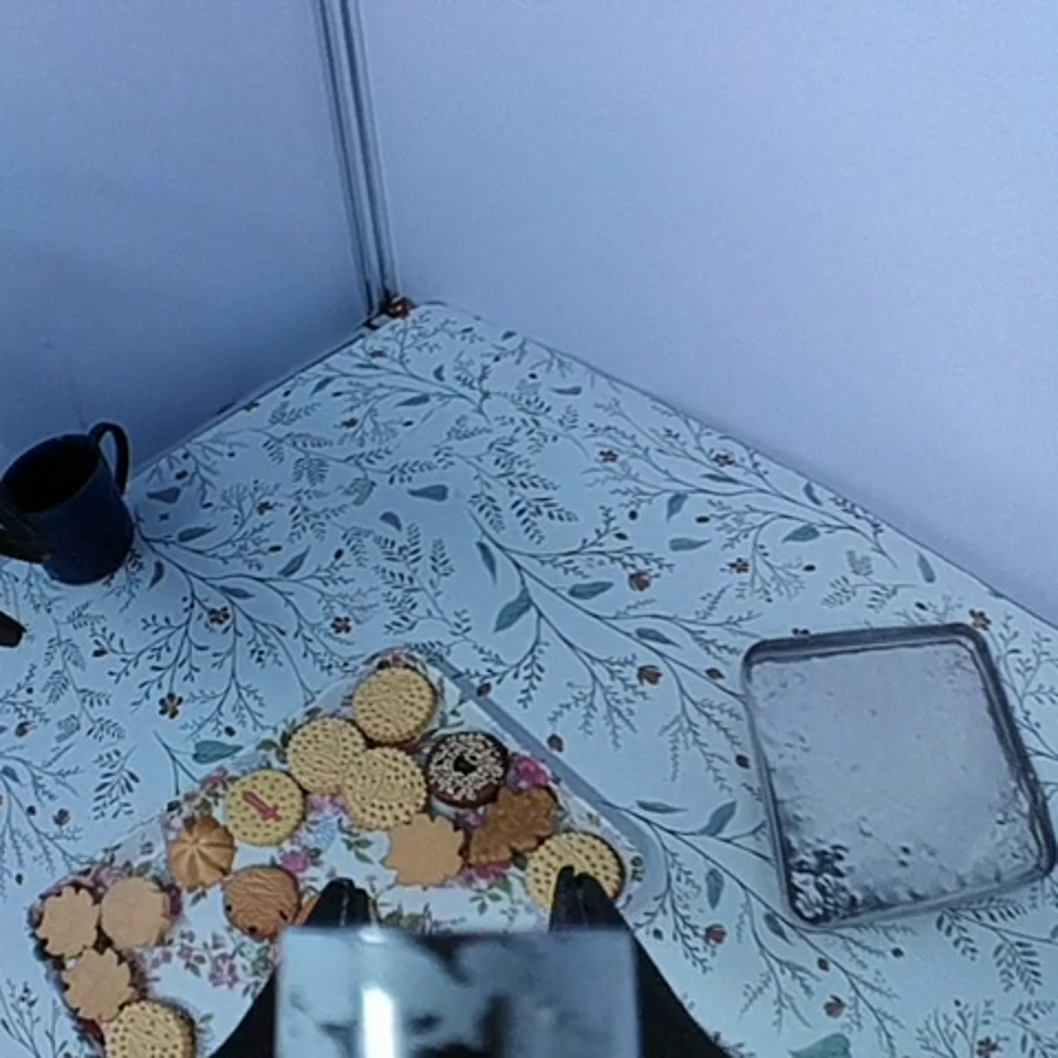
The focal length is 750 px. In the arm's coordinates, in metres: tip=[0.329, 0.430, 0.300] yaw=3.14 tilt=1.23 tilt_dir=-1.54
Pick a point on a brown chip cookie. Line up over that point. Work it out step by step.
Brown chip cookie: pixel (261, 893)
Spot straight below the gripper: (514, 1056)
Offset right in the picture ~ -0.129 m
Offset up in the picture ~ 0.086 m
Picture right, in the arm's axes = (cos(yaw), sin(yaw)) = (cos(3.14), sin(3.14)) = (-1.000, 0.002)
Picture up, in the arm's axes = (-sin(yaw), cos(yaw)) = (-0.002, -1.000)
Move = offset right * picture right + offset up * picture up = -0.129 * (-1.000, 0.002) + 0.086 * (-0.002, -1.000) = (0.129, -0.086) m
Goal = tip + move = (0.329, 0.430) + (0.129, -0.086) = (0.458, 0.344) m
Distance to move = sqrt(0.129**2 + (-0.086)**2) = 0.155 m
Already lined up (within 0.02 m)? 0.155 >= 0.02, so no
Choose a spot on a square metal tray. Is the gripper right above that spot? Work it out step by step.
Square metal tray: pixel (902, 794)
Spot straight below the gripper: (514, 1056)
Offset right in the picture ~ 0.235 m
Offset up in the picture ~ 0.113 m
Picture right, in the arm's axes = (cos(yaw), sin(yaw)) = (cos(3.14), sin(3.14)) = (-1.000, 0.002)
Picture up, in the arm's axes = (-sin(yaw), cos(yaw)) = (-0.002, -1.000)
Move = offset right * picture right + offset up * picture up = 0.235 * (-1.000, 0.002) + 0.113 * (-0.002, -1.000) = (-0.235, -0.113) m
Goal = tip + move = (0.329, 0.430) + (-0.235, -0.113) = (0.094, 0.317) m
Distance to move = sqrt((-0.235)**2 + (-0.113)**2) = 0.261 m
Lined up (within 0.02 m)? 0.261 >= 0.02, so no
